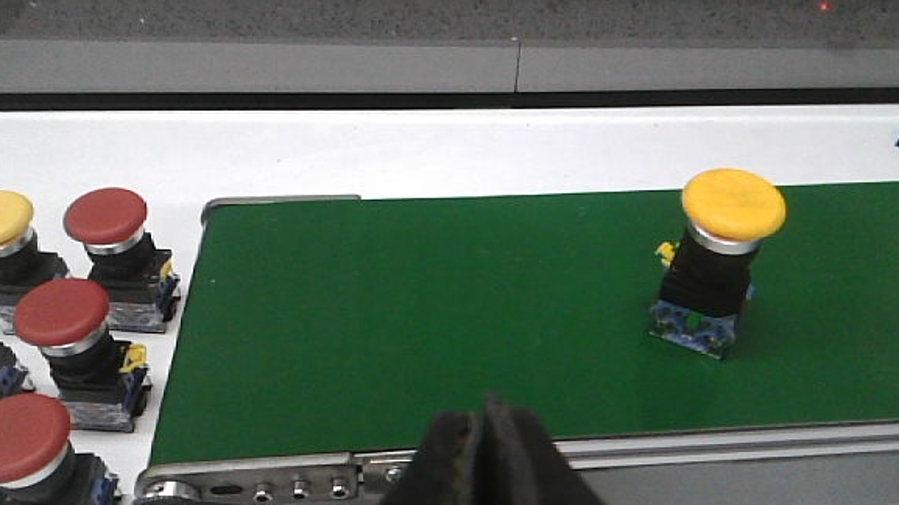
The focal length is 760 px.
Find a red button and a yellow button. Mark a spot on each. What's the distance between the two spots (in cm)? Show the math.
Red button: at (25, 429), depth ≈ 29.0 cm
Yellow button: at (737, 206), depth ≈ 29.6 cm
Difference in the image plane ≈ 28.4 cm
Depth difference = 29.6 − 29.0 = 0.6 cm
Distance = √(difference in the image plane² + depth difference²) = √(28.4² + 0.6²) = 28.4 cm
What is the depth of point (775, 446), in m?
0.31
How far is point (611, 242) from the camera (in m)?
0.38
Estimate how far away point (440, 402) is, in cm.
31.0
